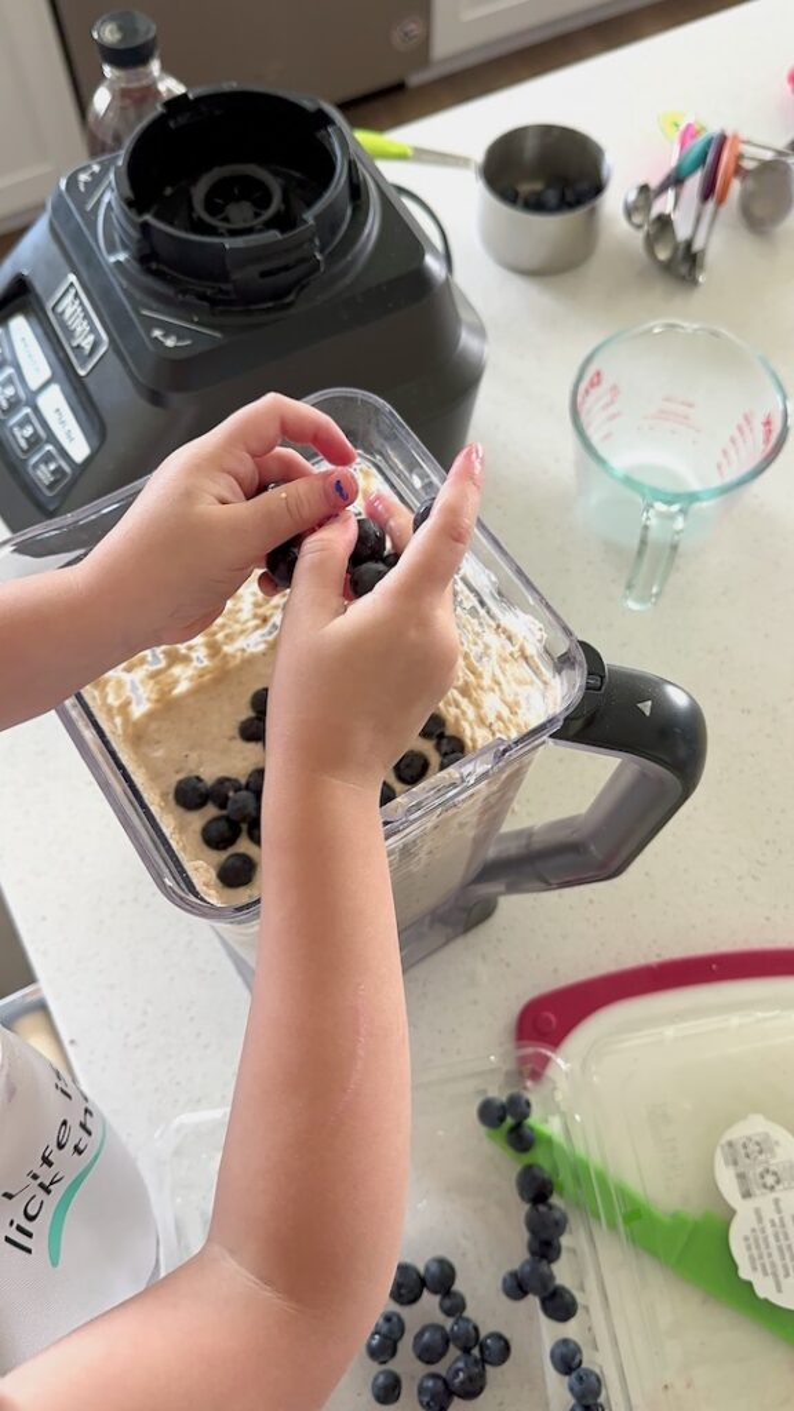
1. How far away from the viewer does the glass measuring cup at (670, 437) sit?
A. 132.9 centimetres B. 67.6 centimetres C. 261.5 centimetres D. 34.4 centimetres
B.
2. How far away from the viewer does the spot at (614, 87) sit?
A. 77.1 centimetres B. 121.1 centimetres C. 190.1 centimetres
A.
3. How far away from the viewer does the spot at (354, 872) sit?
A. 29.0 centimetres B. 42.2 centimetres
B.
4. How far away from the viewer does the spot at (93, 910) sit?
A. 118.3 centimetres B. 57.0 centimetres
B.
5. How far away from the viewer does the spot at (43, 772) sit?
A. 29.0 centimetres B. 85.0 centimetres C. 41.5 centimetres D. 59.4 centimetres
D.
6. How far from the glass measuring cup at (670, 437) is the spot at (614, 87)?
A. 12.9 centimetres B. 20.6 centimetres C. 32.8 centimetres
B.
